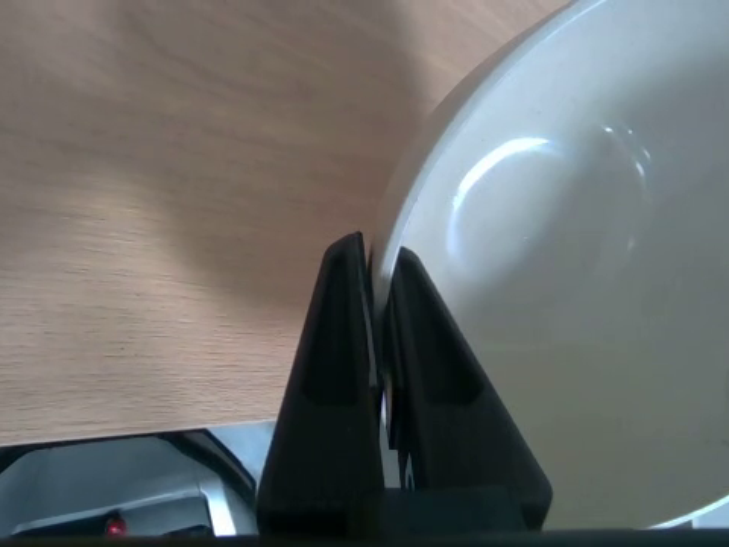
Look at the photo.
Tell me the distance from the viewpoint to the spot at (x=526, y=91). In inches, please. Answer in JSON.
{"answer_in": 5.0}

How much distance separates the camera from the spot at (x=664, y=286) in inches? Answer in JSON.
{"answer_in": 6.3}

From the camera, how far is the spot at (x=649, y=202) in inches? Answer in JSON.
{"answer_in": 6.2}

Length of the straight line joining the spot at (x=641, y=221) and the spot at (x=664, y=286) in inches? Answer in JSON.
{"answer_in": 0.9}

